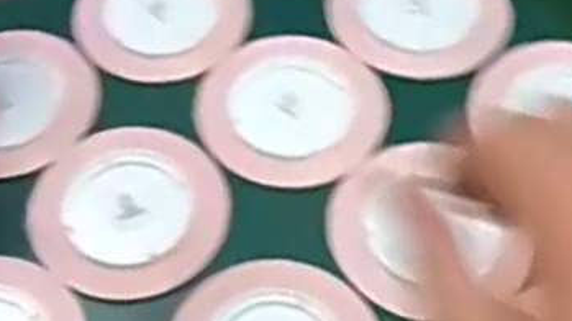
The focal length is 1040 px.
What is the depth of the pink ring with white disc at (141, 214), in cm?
54.7
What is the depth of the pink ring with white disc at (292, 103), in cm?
57.7
